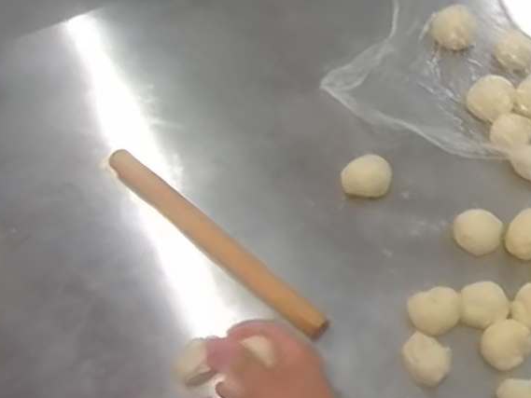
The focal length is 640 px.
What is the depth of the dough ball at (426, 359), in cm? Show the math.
Endpoints: (403, 343), (447, 374)
True size: about 5.2 cm
Apparent size = sqrt((447 - 403)^2 + (374 - 343)^2) = 54 px
Depth = focal length * true size / apparent size = 640 * 5.2 / 54 = 61.6 cm
